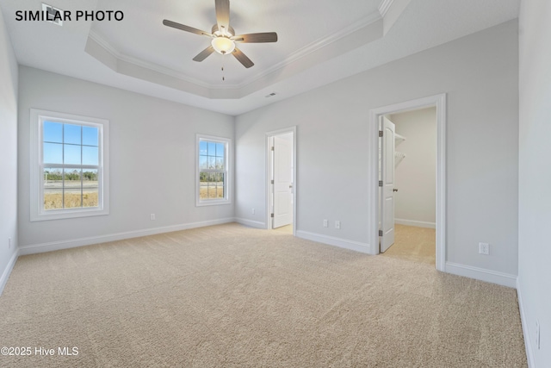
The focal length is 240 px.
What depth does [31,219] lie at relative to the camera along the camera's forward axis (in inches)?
138

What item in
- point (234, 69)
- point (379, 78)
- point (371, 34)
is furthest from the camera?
point (234, 69)

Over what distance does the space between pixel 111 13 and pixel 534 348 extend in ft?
15.0

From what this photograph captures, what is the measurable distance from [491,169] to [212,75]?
14.1 feet

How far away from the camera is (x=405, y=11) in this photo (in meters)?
2.32

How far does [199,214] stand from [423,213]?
17.0 ft

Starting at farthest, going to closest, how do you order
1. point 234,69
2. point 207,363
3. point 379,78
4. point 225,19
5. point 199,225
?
point 199,225 > point 234,69 > point 379,78 > point 225,19 > point 207,363

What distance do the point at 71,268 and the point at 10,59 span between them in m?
2.59

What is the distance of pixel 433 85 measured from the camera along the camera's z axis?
2.95m

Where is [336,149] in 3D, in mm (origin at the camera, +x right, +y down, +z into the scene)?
(1011, -573, 3973)

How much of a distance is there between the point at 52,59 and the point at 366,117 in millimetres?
4463

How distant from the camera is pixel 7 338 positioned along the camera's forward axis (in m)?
1.67

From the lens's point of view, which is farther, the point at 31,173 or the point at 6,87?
the point at 31,173

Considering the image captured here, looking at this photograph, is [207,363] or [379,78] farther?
[379,78]

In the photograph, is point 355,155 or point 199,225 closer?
point 355,155

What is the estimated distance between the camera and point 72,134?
12.9 feet

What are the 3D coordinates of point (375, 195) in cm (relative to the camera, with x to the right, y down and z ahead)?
(147, 16, 349)

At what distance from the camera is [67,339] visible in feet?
5.44

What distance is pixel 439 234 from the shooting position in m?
2.88

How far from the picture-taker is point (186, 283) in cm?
257

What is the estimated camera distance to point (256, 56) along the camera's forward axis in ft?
12.1

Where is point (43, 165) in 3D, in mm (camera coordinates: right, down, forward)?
(-3540, -289, 3641)

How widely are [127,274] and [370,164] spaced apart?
349 centimetres
